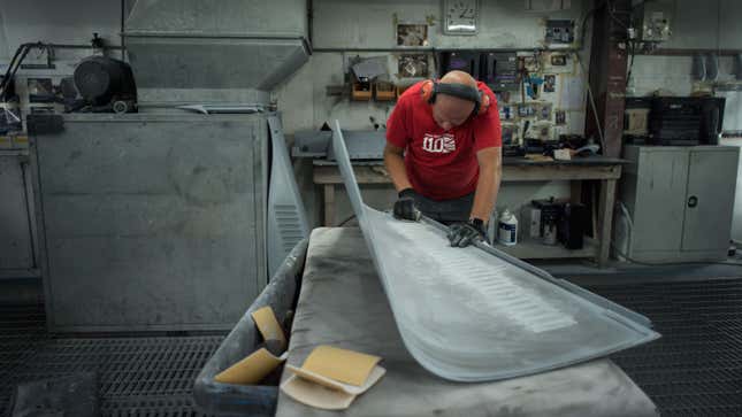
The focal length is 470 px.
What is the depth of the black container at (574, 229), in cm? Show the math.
Edges: (574, 203), (569, 250)
True size ≈ 37.0 cm
Size in pixels = sqrt((574 - 569)^2 + (250 - 203)^2) = 47 px
Distance = focal length * true size / size in pixels = 470 * 37.0 / 47 = 370.0 cm
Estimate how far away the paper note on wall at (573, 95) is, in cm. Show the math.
Edges: (571, 75), (571, 110)
True size ≈ 29.3 cm
Size in pixels = 110 - 75 = 35 px
Distance = focal length * true size / size in pixels = 470 * 29.3 / 35 = 393.5 cm
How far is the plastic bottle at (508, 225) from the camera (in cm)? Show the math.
Edges: (508, 208), (506, 246)
True size ≈ 30.2 cm
Size in pixels = sqrt((508 - 506)^2 + (246 - 208)^2) = 38 px
Distance = focal length * true size / size in pixels = 470 * 30.2 / 38 = 373.5 cm
